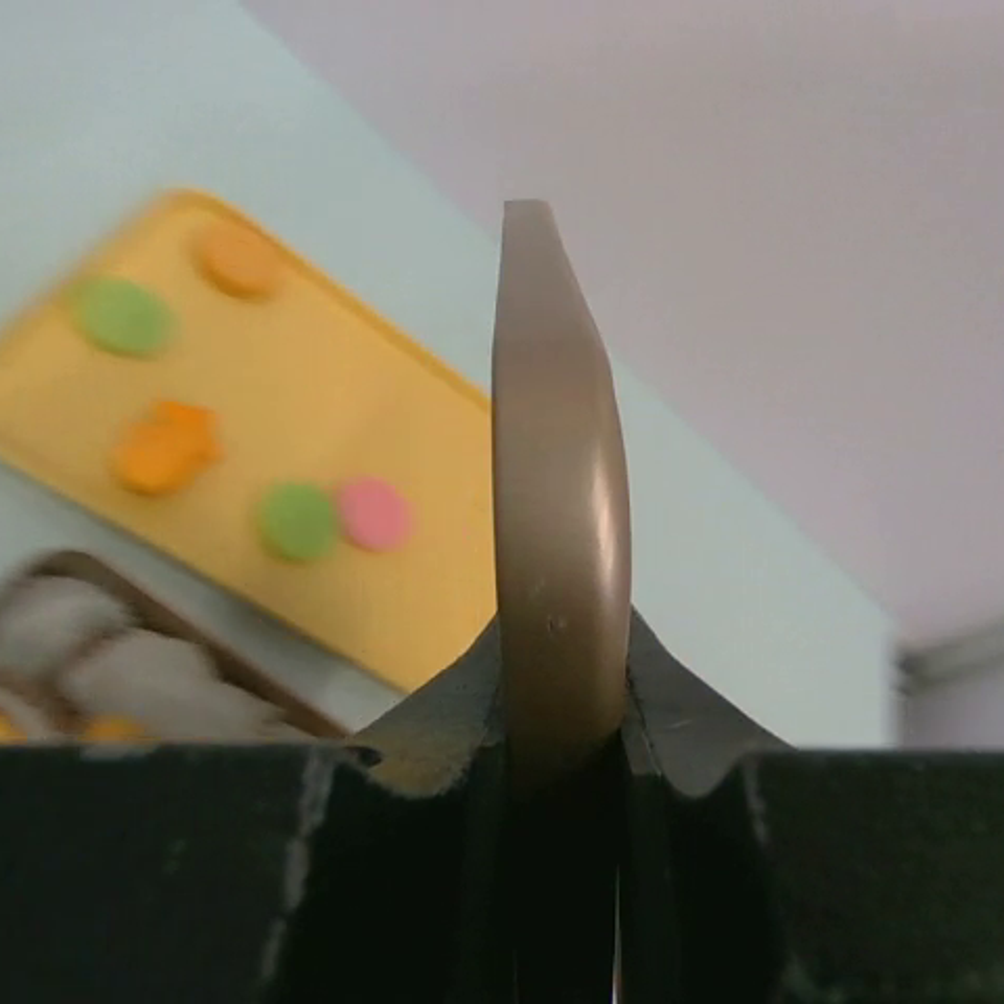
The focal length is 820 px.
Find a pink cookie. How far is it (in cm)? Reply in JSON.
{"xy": [375, 511], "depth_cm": 46.2}
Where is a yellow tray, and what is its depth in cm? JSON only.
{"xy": [323, 396], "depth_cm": 48.1}
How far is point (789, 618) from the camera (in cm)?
69.4
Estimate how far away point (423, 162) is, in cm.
63.0
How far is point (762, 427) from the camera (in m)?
0.70
